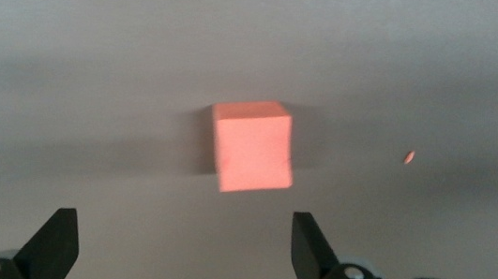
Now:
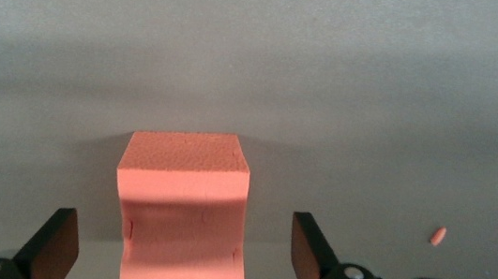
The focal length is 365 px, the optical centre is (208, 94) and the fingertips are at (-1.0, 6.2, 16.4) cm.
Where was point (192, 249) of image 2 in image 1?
[260, 163]
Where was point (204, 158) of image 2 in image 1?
[262, 113]
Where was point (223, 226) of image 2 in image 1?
[276, 149]
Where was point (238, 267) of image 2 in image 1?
[286, 172]
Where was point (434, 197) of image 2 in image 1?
[405, 131]
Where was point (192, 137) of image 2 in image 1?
[250, 104]
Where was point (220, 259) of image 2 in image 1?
[276, 168]
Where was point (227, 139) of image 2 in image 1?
[272, 103]
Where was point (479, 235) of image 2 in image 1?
[436, 155]
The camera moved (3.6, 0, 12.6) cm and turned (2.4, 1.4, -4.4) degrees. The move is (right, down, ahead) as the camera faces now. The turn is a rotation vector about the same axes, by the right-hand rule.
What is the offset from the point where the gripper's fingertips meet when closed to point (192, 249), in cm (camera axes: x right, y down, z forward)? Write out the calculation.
Same point in image 1: (260, 163)
Lens distortion: small
Corrected for the turn = (260, 163) rotated by (-2.4, -1.4, 4.4) degrees = (245, 182)
Parallax in y = 182 - 249 = -67 px
Pixels from centre = 182 - 94 = 88 px
Depth = (focal length * move down - pixels from centre * move ahead) / parallax = (365 * 0 - 88 * 12.6) / (-67) = (0 - 1108.8) / (-67) = -1108.8 / (-67) = 16.5 cm
Right of the camera = (x - centre x) * depth / focal length = (192 - 208) * 16.5 / 365 = -0.7 cm
Down from the camera = (y - centre y) * depth / focal length = (249 - 94) * 16.5 / 365 = 7.0 cm
From the fingertips = (right, down, depth) - fingertips = (-0.7, 7.0, 16.5) - (-1.0, 6.2, 16.4) = (0.3, 0.8, 0.1) cm
Is that point where the fingertips would close? yes
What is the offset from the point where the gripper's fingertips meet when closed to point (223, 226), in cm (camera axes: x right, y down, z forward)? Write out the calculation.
Same point in image 1: (276, 149)
Lens distortion: small
Corrected for the turn = (276, 149) rotated by (-2.4, -1.4, 4.4) degrees = (262, 169)
Parallax in y = 169 - 226 = -57 px
Pixels from centre = 169 - 94 = 75 px
Depth = (focal length * move down - pixels from centre * move ahead) / parallax = (365 * 0 - 75 * 12.6) / (-57) = (0 - 945) / (-57) = -945 / (-57) = 16.6 cm
Right of the camera = (x - centre x) * depth / focal length = (223 - 208) * 16.6 / 365 = 0.7 cm
Down from the camera = (y - centre y) * depth / focal length = (226 - 94) * 16.6 / 365 = 6.0 cm
From the fingertips = (right, down, depth) - fingertips = (0.7, 6.0, 16.6) - (-1.0, 6.2, 16.4) = (1.7, -0.2, 0.2) cm
Is that point where the fingertips would close? yes
